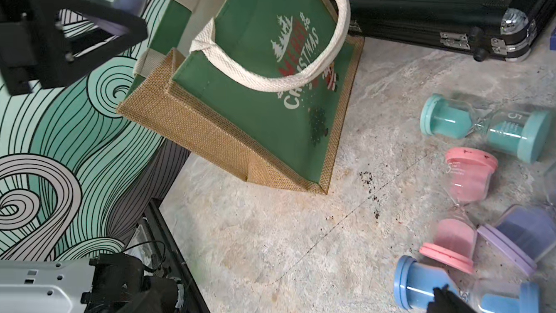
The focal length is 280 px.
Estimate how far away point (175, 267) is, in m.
0.525
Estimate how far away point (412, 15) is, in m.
0.342
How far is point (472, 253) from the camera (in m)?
0.252
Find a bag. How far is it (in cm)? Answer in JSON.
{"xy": [269, 118], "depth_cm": 32.8}
